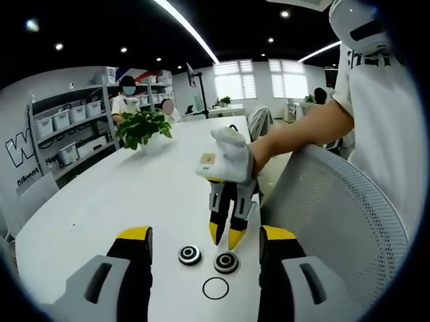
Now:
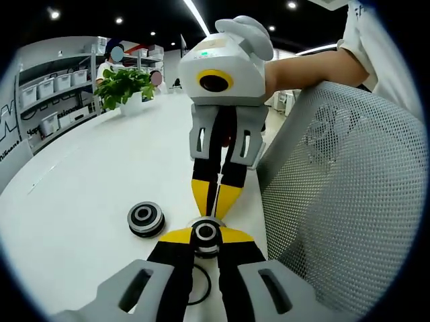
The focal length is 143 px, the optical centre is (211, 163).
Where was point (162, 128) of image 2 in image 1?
[185, 173]
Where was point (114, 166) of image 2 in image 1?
[154, 213]
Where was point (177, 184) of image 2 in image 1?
[205, 229]
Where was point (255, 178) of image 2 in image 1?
[258, 219]
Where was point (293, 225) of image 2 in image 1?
hidden
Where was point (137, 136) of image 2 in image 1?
[165, 183]
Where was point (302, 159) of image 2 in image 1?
[289, 210]
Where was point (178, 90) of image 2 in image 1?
[191, 119]
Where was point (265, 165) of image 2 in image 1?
[267, 208]
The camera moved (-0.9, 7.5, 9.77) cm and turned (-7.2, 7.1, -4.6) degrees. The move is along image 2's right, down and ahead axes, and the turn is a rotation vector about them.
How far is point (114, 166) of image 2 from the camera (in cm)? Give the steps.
In image 1: (154, 213)
Lens distortion: too large to triangulate
Depth: about 24.7 cm
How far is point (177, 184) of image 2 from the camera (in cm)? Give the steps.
In image 1: (205, 229)
Lens distortion: too large to triangulate
Depth: about 20.7 cm
